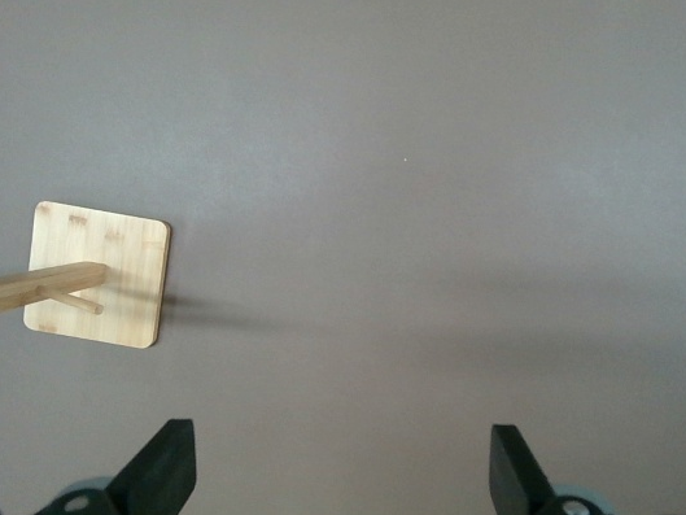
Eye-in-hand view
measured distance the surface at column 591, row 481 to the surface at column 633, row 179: 0.394 metres
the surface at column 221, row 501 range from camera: 0.659 metres
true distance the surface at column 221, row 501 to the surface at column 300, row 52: 0.576 metres
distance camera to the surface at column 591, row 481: 0.633 metres
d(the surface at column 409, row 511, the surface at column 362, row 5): 0.639 metres
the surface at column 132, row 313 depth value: 0.637 metres
